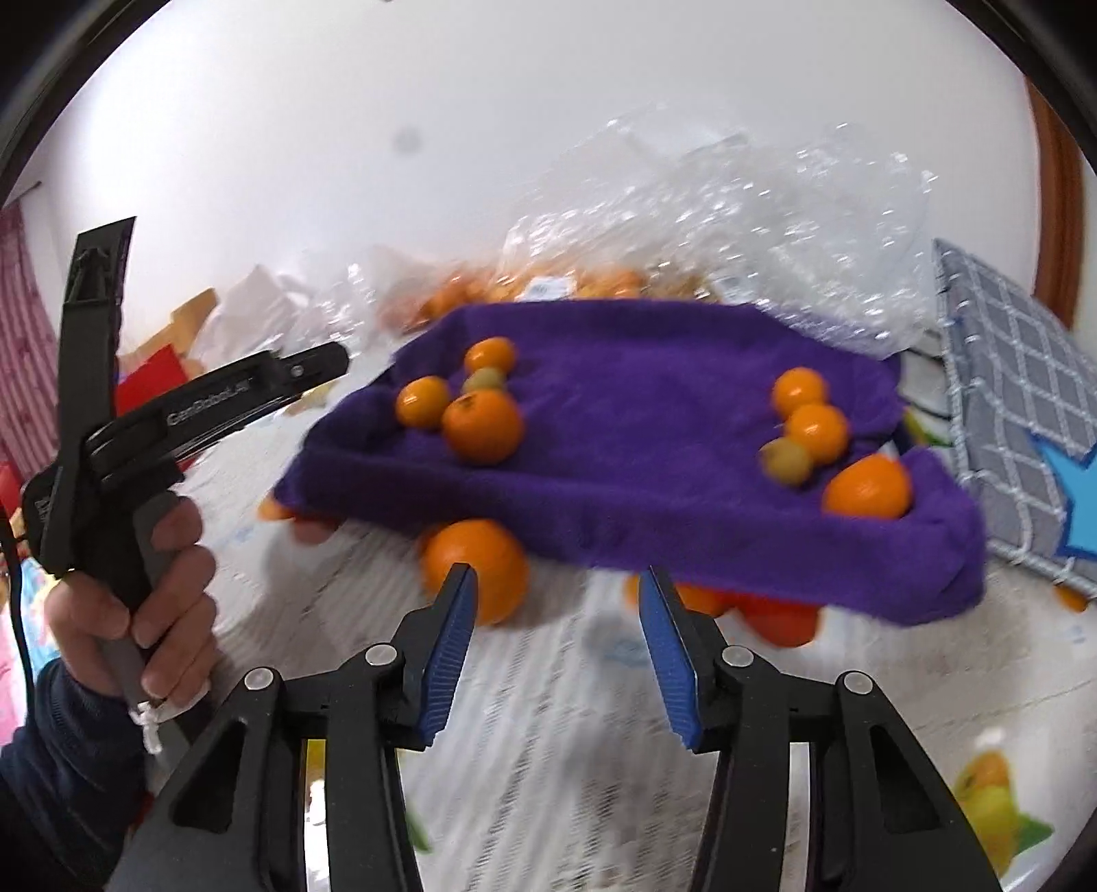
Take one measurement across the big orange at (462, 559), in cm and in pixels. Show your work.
Real size ≈ 4.1 cm
Opposite edges: (428, 540), (524, 594)
Size in the image = √((524 − 428)² + (594 − 540)²) = 110 px
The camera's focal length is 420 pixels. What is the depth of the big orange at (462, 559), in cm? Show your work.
Depth = focal length × real size ÷ size in the image = 420 × 4.1 ÷ 110 = 15.7 cm
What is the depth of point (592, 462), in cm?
21.9
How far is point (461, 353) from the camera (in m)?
0.335
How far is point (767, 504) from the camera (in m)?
0.174
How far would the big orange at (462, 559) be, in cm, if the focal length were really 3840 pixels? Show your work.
Depth = focal length × real size ÷ size in the image = 3840 × 4.1 ÷ 110 = 143.1 cm
